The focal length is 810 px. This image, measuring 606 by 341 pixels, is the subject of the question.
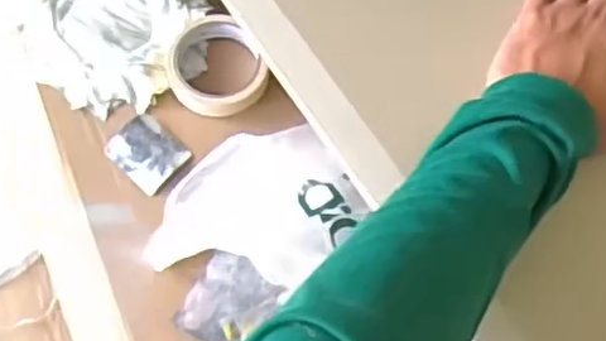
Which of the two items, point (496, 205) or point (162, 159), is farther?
point (162, 159)

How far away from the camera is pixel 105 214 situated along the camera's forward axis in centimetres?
74.8

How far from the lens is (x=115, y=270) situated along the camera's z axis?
0.710m

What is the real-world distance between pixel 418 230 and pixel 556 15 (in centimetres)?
23.5

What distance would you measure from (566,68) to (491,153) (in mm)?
111

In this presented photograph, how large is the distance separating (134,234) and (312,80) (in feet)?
0.884

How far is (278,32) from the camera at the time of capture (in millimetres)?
552

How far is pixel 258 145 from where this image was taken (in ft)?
2.121

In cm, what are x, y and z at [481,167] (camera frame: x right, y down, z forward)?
(9.2, -0.1, 41.4)

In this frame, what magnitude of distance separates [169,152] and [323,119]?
261 millimetres

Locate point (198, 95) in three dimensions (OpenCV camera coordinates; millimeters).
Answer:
(-98, -70, 769)

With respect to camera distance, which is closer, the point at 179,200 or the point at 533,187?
the point at 533,187

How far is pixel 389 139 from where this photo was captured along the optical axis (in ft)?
1.712

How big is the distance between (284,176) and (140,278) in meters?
0.169

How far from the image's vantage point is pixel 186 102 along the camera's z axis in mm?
771

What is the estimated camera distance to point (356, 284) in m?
0.319

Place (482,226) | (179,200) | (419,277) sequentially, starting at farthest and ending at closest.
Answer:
1. (179,200)
2. (482,226)
3. (419,277)

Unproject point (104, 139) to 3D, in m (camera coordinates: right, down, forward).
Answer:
(-0.189, -0.029, 0.778)

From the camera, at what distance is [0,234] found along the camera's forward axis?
5.041 ft

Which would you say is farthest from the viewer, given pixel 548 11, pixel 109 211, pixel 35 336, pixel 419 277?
pixel 35 336

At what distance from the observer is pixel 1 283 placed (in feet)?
4.925

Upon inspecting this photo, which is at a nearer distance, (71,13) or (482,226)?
(482,226)

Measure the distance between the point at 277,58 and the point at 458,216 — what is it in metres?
0.223
